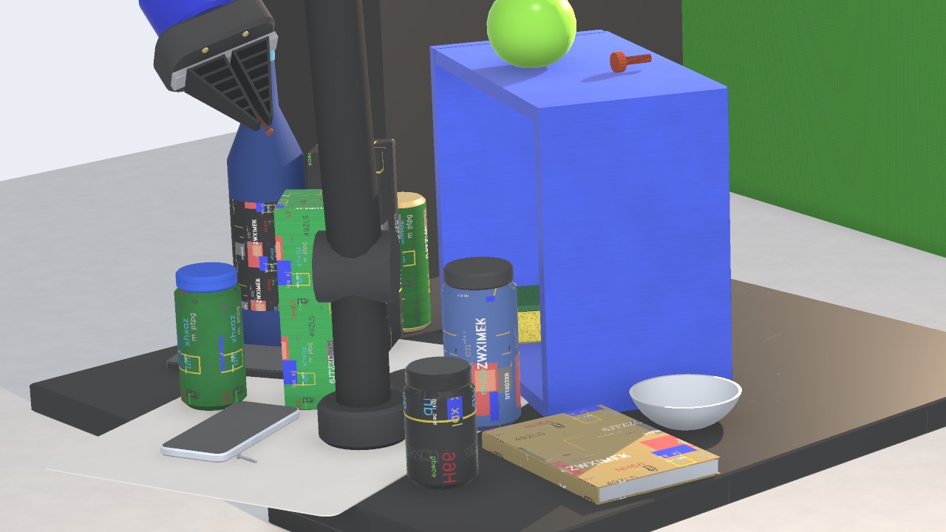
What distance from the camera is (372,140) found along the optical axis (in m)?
2.471

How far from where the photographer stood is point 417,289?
2.880 meters

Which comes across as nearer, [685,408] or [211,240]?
[685,408]

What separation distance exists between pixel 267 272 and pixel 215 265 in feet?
0.532

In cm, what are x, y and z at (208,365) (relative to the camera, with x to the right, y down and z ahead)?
(-24.3, 9.1, 264.5)

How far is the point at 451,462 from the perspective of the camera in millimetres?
2423

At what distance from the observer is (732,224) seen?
6.892m

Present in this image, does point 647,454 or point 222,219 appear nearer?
point 647,454

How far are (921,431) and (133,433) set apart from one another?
0.713 m

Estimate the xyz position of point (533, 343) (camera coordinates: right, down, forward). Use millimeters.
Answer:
(59, 75, 2787)

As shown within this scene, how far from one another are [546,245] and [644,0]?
7.718 ft

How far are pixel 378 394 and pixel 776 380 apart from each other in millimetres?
395

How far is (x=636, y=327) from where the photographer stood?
260.3 cm

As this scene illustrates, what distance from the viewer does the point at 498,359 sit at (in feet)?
8.388

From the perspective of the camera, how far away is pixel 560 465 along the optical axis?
243.6 cm

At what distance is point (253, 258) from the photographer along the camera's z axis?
111.13 inches

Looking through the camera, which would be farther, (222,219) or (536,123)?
(222,219)
